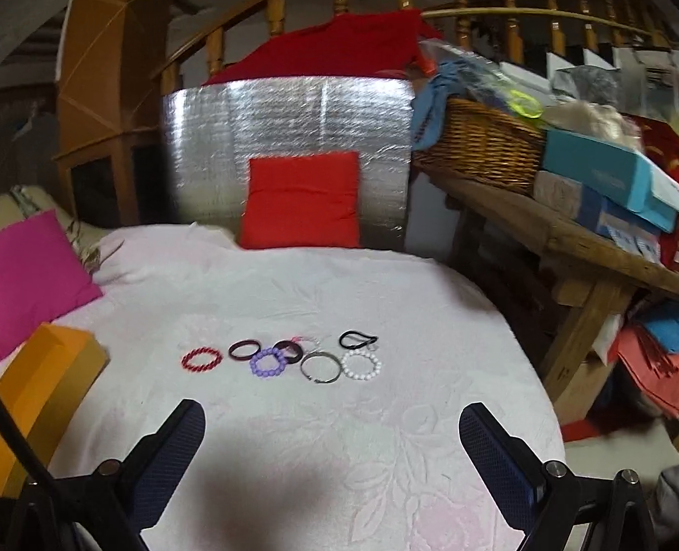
Query: For my depth test, please say which of the spot at pixel column 123, row 402 and the spot at pixel column 454, row 187 is the farther object. Tell me briefly.
Result: The farther one is the spot at pixel column 454, row 187.
Query: How far back from the lens is the spot at pixel column 243, row 448? Round it. Tell me briefly.
Result: That's 32 cm.
Query: Which one is less deep in the scene, the spot at pixel column 553, row 278 or the spot at pixel column 403, row 168? Tell me briefly.
Result: Closer: the spot at pixel column 553, row 278
